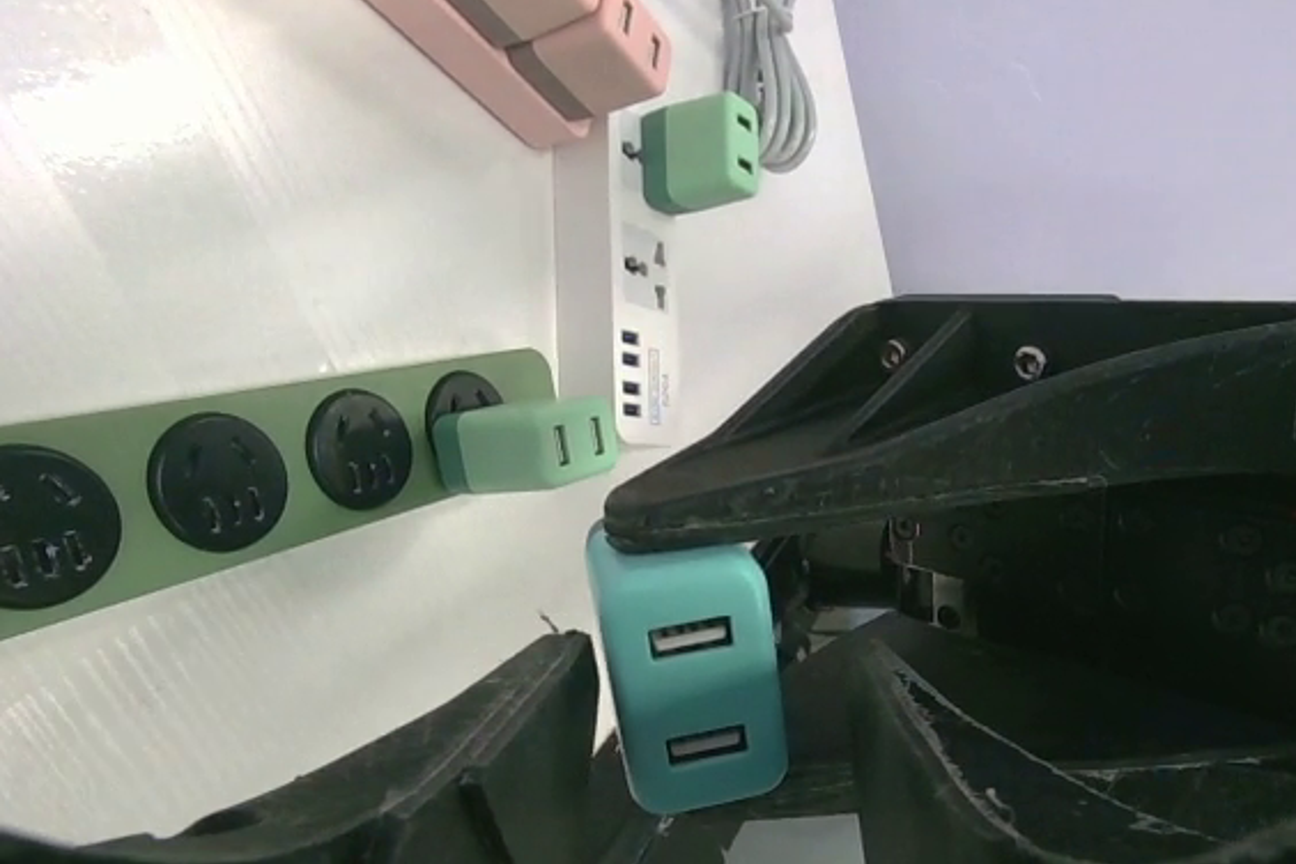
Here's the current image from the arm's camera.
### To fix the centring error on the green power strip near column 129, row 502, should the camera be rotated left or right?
left

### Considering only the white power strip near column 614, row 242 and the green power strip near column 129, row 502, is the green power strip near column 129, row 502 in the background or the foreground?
the foreground

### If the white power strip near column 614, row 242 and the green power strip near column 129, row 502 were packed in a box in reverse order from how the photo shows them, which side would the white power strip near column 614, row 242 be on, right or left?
left

